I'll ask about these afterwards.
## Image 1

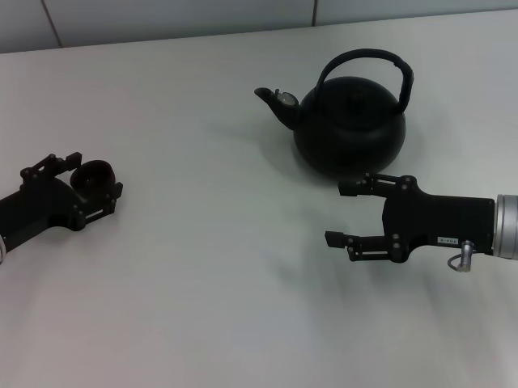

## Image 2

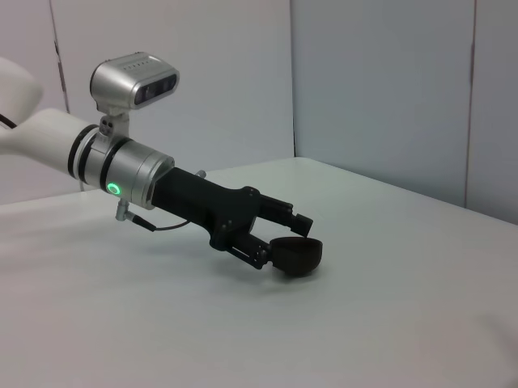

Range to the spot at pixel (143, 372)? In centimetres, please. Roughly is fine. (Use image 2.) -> About 34cm.
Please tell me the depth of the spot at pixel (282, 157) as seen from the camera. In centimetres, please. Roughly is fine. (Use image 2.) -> About 97cm.
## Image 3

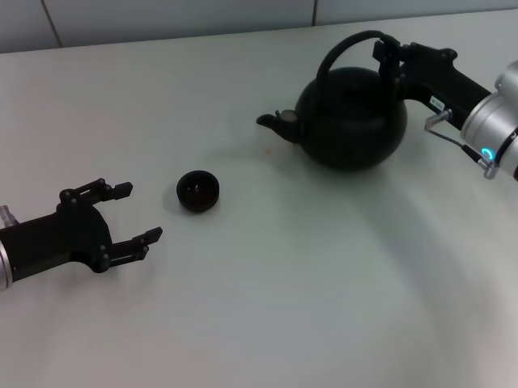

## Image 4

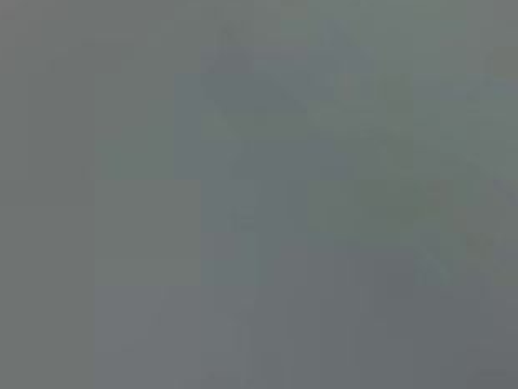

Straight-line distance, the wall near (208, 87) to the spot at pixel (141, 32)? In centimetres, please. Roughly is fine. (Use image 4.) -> About 4cm.
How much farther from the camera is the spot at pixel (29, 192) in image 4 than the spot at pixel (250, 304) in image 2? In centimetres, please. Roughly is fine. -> 9cm.
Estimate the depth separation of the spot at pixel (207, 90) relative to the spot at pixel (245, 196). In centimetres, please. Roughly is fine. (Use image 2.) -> About 41cm.
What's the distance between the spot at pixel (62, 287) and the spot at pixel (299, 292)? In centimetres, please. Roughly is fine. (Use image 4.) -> About 13cm.
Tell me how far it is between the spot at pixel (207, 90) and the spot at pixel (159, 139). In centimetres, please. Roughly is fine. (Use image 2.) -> About 12cm.
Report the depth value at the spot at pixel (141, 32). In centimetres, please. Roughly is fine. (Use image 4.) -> About 46cm.
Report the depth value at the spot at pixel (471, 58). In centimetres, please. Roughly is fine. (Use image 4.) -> About 39cm.
